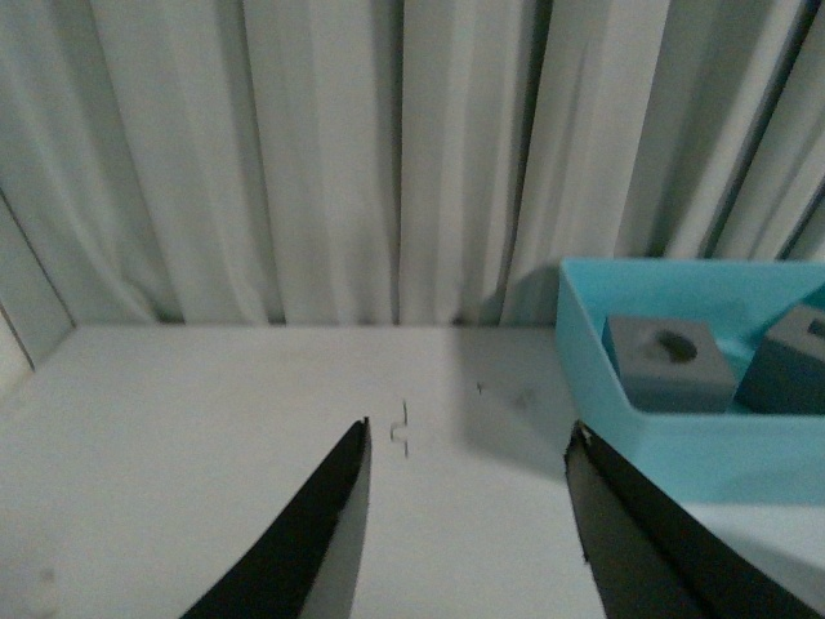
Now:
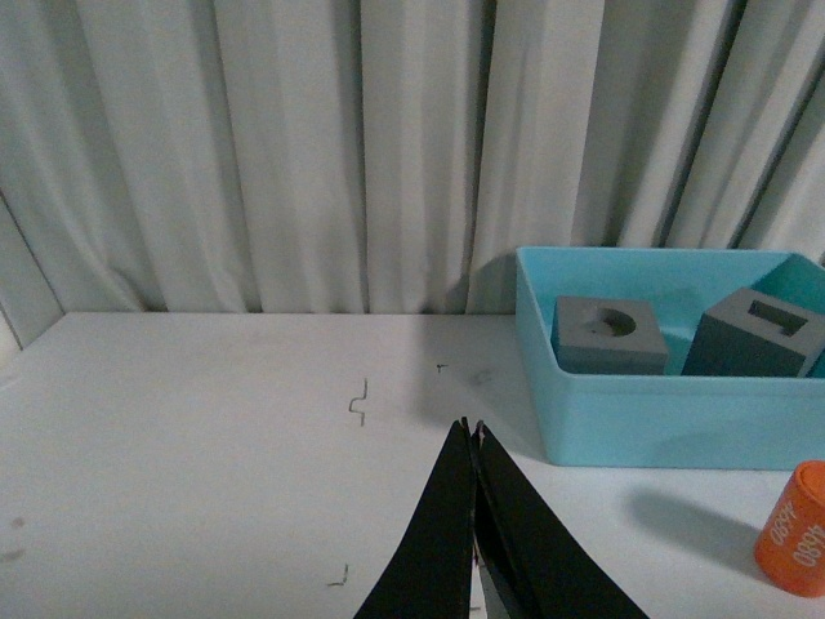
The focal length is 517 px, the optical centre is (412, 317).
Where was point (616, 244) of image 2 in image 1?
[663, 254]
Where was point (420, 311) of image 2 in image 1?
[452, 323]
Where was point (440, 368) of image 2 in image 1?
[480, 388]
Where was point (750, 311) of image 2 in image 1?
[810, 331]
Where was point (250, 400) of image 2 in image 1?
[282, 425]
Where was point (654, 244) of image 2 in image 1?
[700, 254]
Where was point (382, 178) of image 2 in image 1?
[420, 186]
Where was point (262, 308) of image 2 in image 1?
[285, 321]
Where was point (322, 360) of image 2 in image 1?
[354, 379]
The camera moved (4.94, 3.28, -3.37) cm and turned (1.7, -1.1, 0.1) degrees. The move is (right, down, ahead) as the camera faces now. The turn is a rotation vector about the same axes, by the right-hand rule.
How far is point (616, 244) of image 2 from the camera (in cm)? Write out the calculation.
In image 1: (663, 254)
Lens distortion: small
With the camera's turn undone = (663, 254) rotated by (-1.7, 1.1, -0.1) degrees = (674, 269)
Disparity in x = 674 - 616 = 58 px
Pixels from centre = 674 - 412 = 262 px
Depth = (focal length * move right - pixels from centre * move ahead) / disparity = (517 * 4.94 - 262 * (-3.37)) / 58 = (2553.98 - (-882.94)) / 58 = 3436.92 / 58 = 59.3 cm
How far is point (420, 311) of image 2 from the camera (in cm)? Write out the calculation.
In image 1: (452, 323)
Lens distortion: small
With the camera's turn undone = (452, 323) rotated by (-1.7, 1.1, -0.1) degrees = (462, 338)
Disparity in x = 462 - 420 = 42 px
Pixels from centre = 462 - 412 = 50 px
Depth = (focal length * move right - pixels from centre * move ahead) / disparity = (517 * 4.94 - 50 * (-3.37)) / 42 = (2553.98 - (-168.5)) / 42 = 2722.48 / 42 = 64.8 cm
